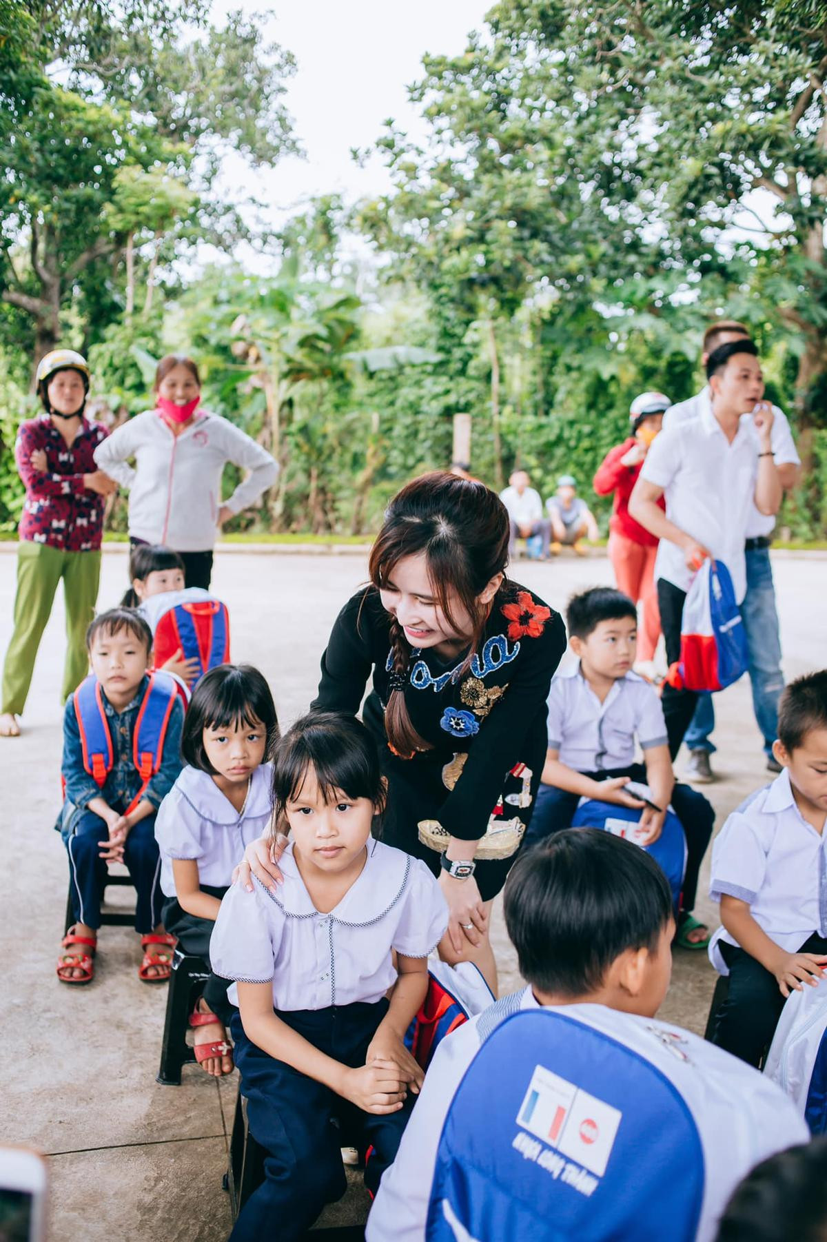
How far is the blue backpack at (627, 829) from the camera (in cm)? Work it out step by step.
Opposite edges: (577, 808), (681, 892)
Real span ≈ 30.6 cm
Apparent span = √((681 - 577)² + (892 - 808)²) = 134 px
Focal length ≈ 1060 px
Distance from the camera = focal length × real span / apparent span = 1060 × 30.6 / 134 = 242.1 cm
